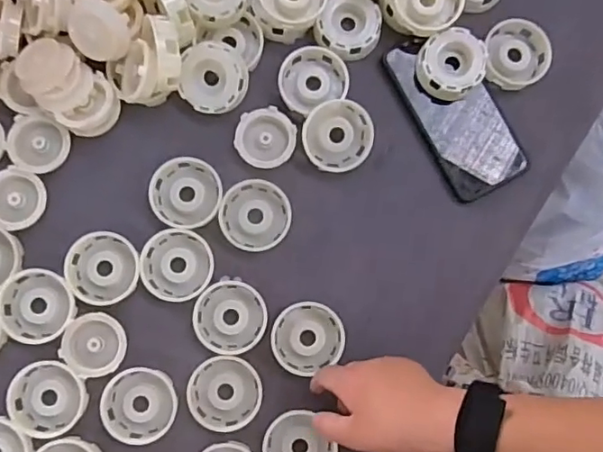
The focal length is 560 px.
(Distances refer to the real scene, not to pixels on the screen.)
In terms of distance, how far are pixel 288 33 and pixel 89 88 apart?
7.12 inches

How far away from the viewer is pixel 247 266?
48.7cm

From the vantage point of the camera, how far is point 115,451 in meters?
0.467

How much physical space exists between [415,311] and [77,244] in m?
0.301

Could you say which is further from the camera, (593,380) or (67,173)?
(593,380)

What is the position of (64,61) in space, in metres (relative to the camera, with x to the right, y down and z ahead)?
(-0.197, -0.137, 0.470)

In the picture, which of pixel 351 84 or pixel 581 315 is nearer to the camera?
pixel 351 84

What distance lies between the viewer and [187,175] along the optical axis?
1.623ft

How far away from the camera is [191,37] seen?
1.585ft

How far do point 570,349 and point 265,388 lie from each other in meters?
0.525

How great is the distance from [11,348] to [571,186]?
0.563m

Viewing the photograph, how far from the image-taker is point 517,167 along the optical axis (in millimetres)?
486

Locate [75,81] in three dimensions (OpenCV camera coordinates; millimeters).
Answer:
(-190, -121, 474)

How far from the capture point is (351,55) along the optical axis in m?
0.503

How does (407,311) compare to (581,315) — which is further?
(581,315)

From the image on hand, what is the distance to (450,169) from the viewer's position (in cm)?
49.6

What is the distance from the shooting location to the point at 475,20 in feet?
1.728

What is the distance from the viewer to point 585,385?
0.767 metres

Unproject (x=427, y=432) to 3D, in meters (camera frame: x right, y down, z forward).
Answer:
(0.083, 0.136, 0.360)

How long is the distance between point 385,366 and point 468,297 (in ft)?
0.403

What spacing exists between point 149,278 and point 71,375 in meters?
0.104
